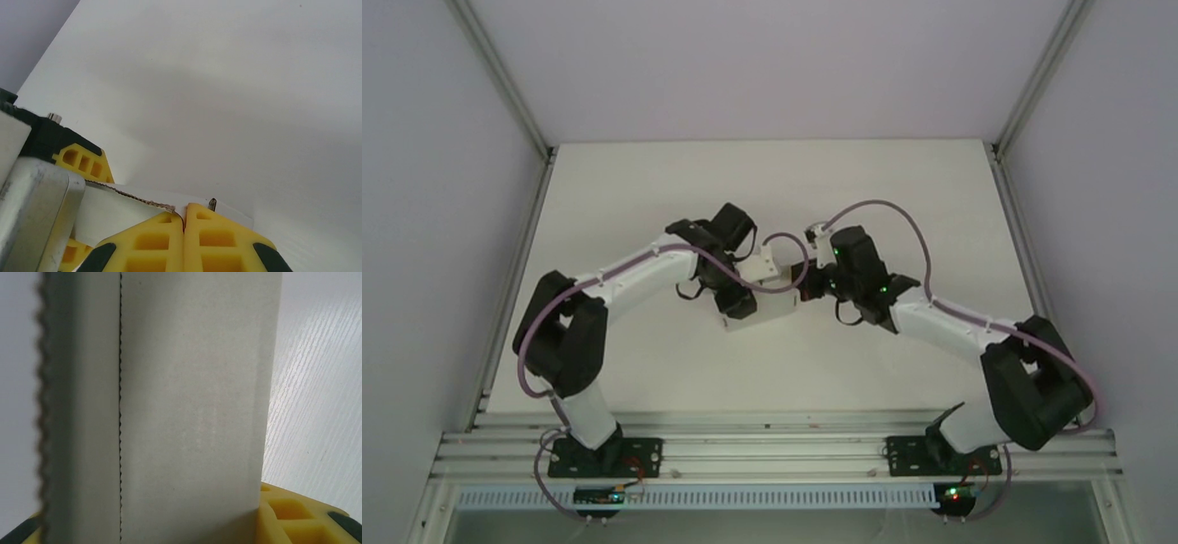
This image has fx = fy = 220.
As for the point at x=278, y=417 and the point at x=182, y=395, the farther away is the point at x=278, y=417.
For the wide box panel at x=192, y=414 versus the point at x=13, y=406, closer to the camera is the wide box panel at x=192, y=414.
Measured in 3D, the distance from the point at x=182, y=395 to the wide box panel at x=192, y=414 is 0.2 in.
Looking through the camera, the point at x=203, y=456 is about 2.4 in away.
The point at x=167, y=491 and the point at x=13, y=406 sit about 5.8 in from each other.
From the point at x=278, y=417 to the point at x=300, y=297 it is 3.2 in.
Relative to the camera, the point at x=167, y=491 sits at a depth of 2.4 in.
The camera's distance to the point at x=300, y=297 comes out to 5.8 in.
